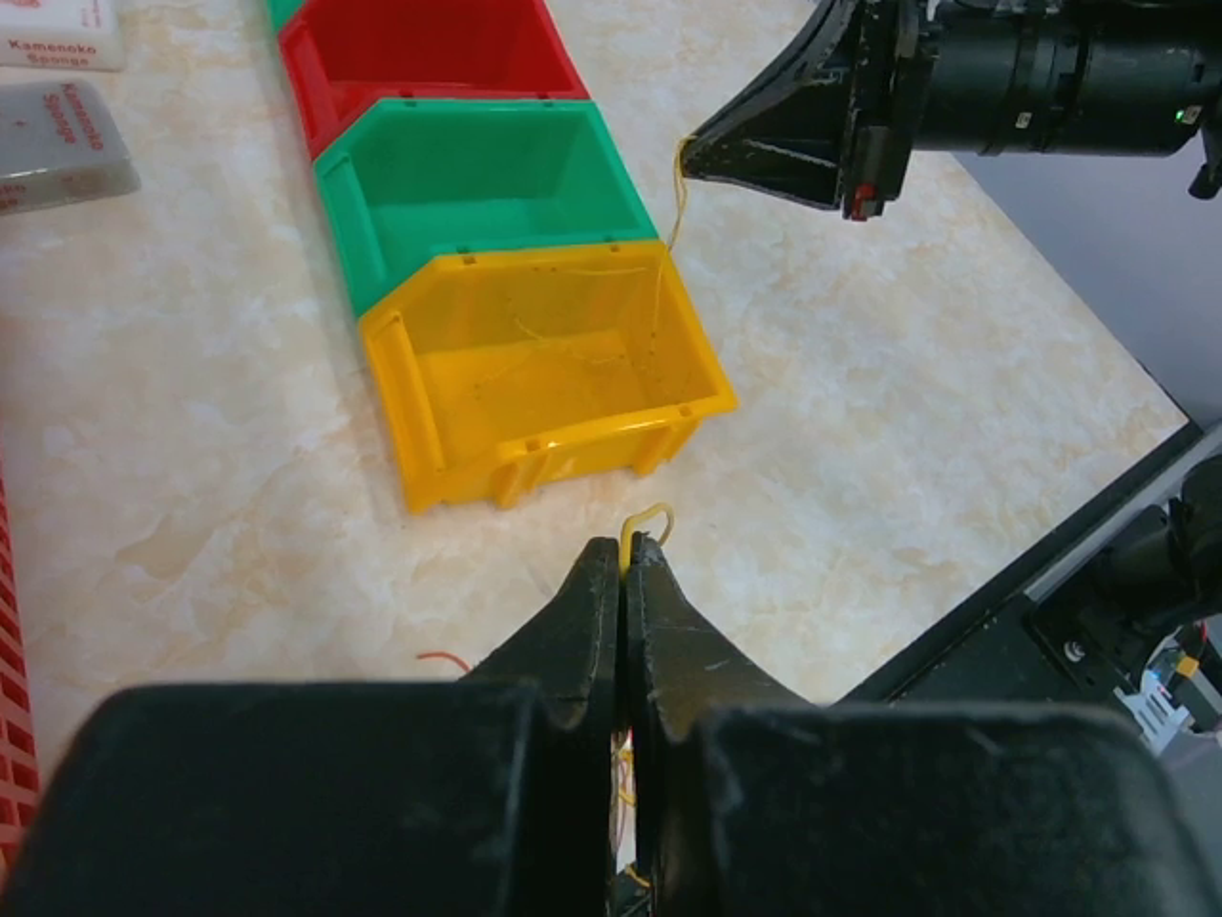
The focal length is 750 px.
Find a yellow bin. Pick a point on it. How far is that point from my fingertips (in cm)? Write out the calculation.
Where the fingertips would meet: pixel (625, 555), depth: about 14.9 cm
Yellow bin: pixel (531, 367), depth: about 47.4 cm
Ahead = object depth - fingertip depth = 47.4 - 14.9 = 32.5 cm
Right of the fingertips: about -5.7 cm
Down from the fingertips: about -7.7 cm
Straight-line distance = sqrt(ahead^2 + right^2 + down^2) = sqrt(32.5^2 + (-5.7)^2 + (-7.7)^2) = 33.9 cm
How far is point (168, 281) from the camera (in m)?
0.427
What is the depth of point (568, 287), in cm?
44.4
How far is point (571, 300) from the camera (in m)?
0.458
